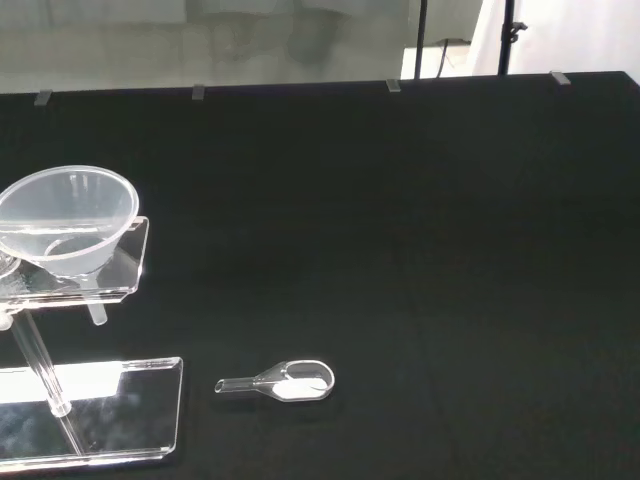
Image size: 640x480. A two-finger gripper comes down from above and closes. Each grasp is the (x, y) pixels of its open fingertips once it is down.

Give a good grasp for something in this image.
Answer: [[296, 358], [297, 397]]

